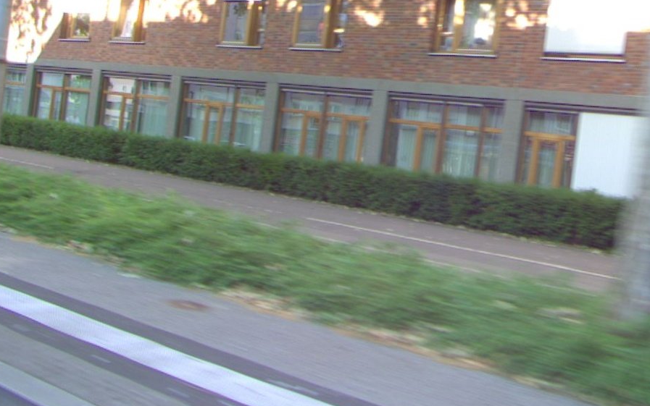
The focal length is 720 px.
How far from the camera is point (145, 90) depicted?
27018mm

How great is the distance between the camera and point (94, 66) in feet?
92.6

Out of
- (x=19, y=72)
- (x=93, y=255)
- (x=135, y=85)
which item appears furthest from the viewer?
(x=19, y=72)

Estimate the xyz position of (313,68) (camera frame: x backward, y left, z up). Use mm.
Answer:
(-21248, 289, 3813)

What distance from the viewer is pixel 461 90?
708 inches

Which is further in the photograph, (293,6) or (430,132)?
(293,6)

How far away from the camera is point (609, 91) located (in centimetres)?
1545

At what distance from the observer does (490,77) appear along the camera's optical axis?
17.4 m

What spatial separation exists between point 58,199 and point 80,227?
134 centimetres

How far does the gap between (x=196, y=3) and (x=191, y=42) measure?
123 cm

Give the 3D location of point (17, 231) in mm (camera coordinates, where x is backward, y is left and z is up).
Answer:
(-7759, 2994, -254)

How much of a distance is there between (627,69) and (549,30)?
2170mm

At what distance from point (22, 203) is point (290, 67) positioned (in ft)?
47.0

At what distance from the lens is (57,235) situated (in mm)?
7586

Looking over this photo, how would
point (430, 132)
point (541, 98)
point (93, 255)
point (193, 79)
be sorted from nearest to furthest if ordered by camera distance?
point (93, 255), point (541, 98), point (430, 132), point (193, 79)

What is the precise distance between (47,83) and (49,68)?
89cm

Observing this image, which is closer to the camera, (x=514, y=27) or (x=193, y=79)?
(x=514, y=27)

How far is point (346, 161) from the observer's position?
61.7 ft

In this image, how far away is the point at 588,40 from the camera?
15744 mm

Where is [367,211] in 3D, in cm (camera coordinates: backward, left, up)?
(-1752, -107, -20)

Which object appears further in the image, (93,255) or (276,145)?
(276,145)

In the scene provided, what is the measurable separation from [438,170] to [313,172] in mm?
3253

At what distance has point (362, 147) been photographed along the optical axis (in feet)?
66.5
